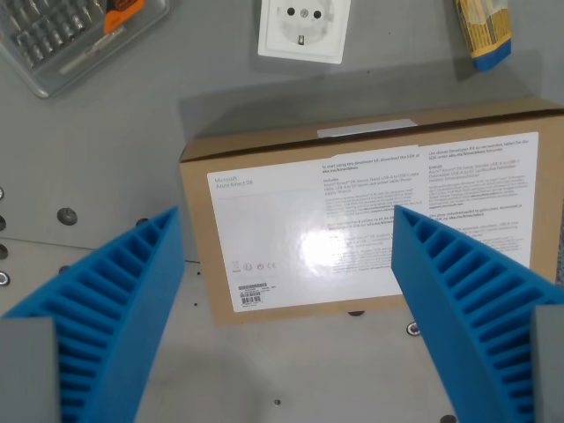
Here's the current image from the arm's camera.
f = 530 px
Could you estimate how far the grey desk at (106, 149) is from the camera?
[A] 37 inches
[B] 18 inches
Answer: [B]
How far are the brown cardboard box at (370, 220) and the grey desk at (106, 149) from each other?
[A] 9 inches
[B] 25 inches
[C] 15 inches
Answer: [A]
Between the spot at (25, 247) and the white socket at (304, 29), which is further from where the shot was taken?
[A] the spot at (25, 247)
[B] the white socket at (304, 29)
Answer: [A]
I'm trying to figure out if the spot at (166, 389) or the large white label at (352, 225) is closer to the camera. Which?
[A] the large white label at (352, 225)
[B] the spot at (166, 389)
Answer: [A]
